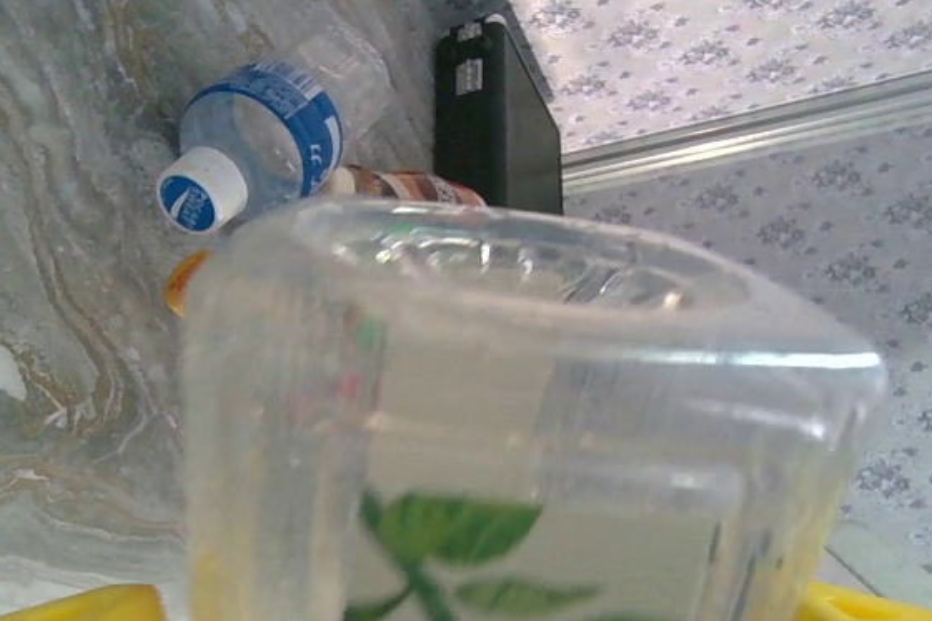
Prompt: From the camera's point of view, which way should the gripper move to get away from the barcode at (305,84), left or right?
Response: Right

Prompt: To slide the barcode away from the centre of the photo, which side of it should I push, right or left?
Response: Right

